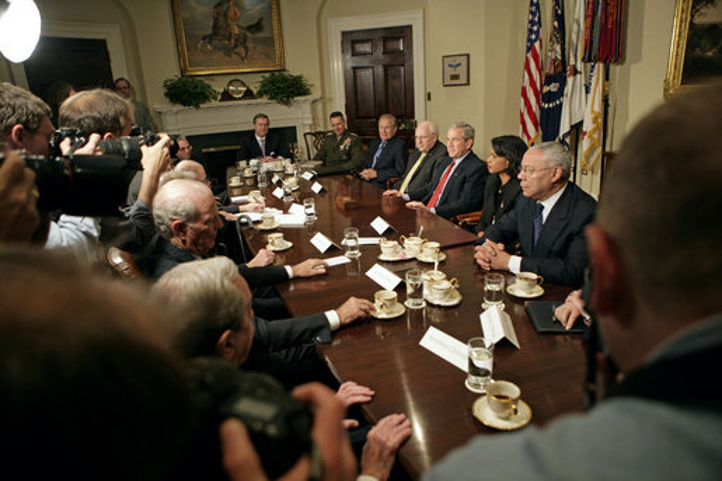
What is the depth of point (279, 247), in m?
2.821
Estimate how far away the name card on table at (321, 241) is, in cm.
281.6
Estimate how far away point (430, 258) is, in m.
2.414
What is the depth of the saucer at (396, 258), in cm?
248.2
